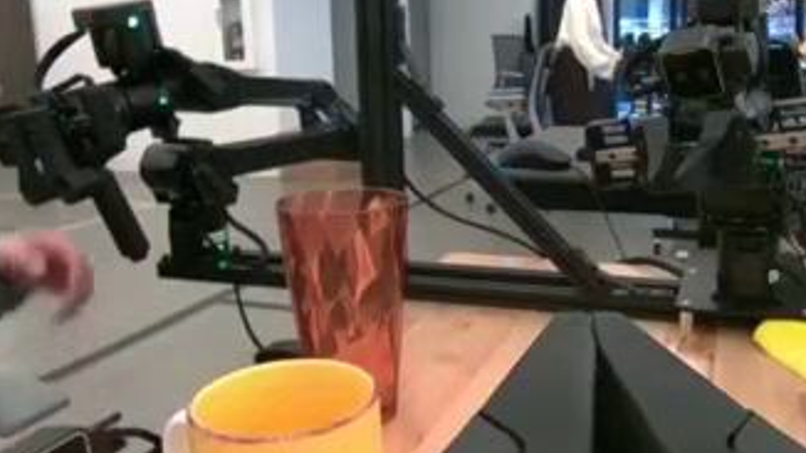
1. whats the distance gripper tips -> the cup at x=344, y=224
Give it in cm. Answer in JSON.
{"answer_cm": 43.2}
